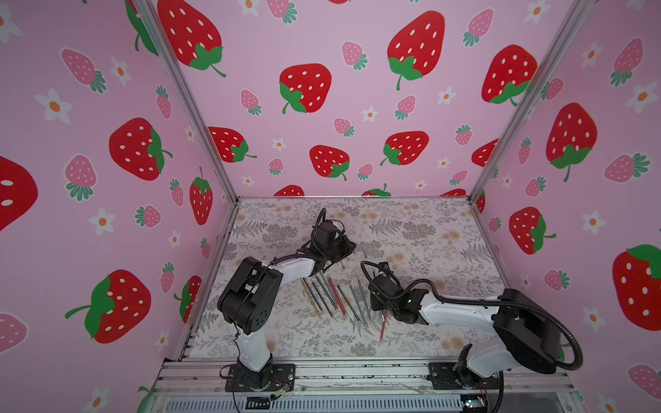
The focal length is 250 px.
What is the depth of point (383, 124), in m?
0.997
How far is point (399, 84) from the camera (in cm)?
87.2
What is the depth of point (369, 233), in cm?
110.6
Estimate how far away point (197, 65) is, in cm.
81.7
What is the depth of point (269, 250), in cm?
105.2
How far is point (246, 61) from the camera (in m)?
0.822
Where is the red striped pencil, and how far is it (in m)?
(343, 308), 0.889 m
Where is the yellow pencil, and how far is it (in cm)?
(305, 285), 94.7 cm
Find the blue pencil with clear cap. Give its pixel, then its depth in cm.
(334, 299), 91.2 cm
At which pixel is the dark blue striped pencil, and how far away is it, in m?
(312, 282), 0.962 m
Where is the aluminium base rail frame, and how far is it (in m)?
(185, 384), 0.752 m
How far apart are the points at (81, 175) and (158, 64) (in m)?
0.455
